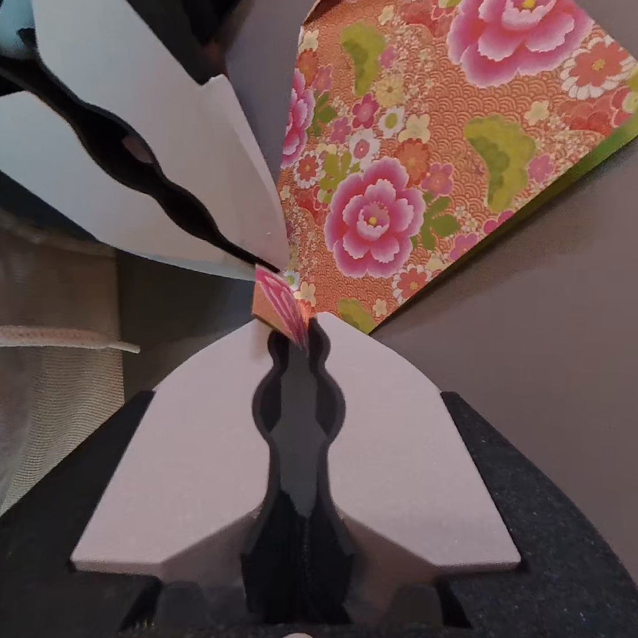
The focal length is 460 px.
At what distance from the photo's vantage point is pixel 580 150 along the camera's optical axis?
0.10 m

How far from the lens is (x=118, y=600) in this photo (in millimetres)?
56

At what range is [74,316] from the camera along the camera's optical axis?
216 millimetres

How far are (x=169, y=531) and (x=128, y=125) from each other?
0.331 ft

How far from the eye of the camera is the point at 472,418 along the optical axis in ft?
0.29

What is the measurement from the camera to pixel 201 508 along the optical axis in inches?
2.71

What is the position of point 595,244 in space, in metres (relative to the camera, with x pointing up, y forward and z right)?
(0.016, 0.102, 0.059)

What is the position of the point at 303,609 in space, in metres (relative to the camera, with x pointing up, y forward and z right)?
(-0.096, 0.143, -0.005)

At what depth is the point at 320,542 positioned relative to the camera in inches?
5.47

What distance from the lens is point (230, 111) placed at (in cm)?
12.1

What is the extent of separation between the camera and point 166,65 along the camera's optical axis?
0.11 meters

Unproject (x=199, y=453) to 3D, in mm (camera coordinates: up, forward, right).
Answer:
(-24, 79, -21)

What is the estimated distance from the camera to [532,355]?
0.11m
